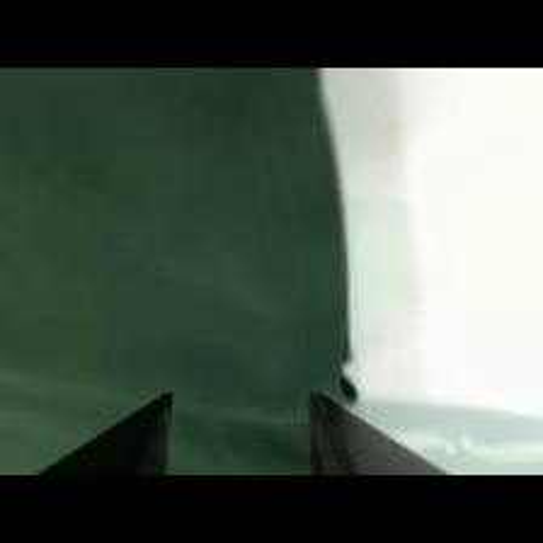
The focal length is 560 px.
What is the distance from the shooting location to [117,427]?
160 millimetres

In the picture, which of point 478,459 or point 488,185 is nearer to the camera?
point 488,185

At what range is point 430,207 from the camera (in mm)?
173

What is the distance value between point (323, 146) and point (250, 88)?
0.093ft

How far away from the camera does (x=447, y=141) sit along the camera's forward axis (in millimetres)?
160

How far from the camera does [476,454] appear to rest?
0.743ft

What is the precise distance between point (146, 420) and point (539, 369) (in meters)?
0.14

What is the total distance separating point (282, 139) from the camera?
0.571ft

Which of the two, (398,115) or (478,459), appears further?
(478,459)

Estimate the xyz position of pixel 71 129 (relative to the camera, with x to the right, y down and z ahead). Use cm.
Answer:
(-5.7, -6.0, 19.3)

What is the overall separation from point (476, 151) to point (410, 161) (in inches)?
0.71

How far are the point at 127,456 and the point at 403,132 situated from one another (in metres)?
0.12

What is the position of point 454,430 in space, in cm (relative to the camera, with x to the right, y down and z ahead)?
(8.8, 5.2, 22.3)

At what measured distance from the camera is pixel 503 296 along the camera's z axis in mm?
182

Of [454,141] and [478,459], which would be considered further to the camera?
[478,459]

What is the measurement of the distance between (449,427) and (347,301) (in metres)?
0.07

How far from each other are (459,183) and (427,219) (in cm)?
1.5

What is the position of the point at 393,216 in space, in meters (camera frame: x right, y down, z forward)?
(0.051, -0.027, 0.179)

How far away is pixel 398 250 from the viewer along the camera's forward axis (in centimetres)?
18.5

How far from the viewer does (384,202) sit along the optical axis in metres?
0.18

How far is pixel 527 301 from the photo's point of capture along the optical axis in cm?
18.0
